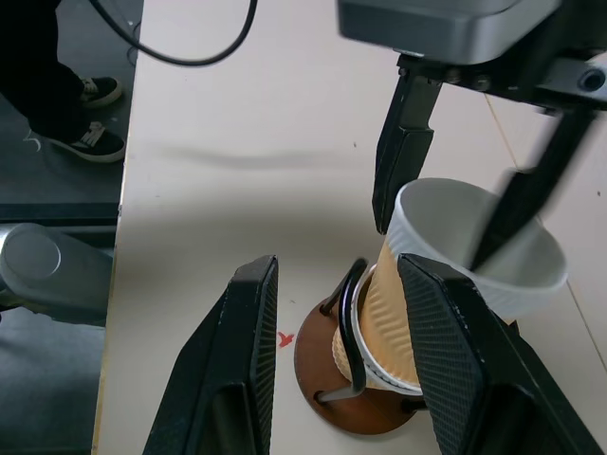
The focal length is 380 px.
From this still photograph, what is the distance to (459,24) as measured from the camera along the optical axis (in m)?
0.08

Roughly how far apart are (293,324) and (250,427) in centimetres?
23.6

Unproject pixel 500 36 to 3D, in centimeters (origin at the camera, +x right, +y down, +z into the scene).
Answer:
(4.8, -4.6, 8.7)

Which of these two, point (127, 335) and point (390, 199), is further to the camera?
point (127, 335)

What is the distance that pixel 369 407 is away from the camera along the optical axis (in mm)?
269

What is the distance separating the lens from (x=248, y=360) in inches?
2.41

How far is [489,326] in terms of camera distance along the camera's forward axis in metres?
0.07

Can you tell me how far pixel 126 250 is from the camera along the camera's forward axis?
0.31 metres

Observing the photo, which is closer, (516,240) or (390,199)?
(516,240)

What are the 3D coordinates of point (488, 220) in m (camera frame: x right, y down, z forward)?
(0.071, -0.003, 0.140)

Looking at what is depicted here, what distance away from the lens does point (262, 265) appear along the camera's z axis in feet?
0.29

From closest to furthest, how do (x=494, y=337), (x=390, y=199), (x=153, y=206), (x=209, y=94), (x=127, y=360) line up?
1. (x=494, y=337)
2. (x=390, y=199)
3. (x=127, y=360)
4. (x=153, y=206)
5. (x=209, y=94)

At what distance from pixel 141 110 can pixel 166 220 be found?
0.13 metres

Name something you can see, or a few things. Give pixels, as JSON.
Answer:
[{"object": "top cup", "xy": [471, 247]}]

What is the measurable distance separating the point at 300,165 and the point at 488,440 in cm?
31.7

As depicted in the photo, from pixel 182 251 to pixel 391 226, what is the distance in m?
0.21

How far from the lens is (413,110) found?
0.513 ft

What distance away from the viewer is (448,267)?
87mm
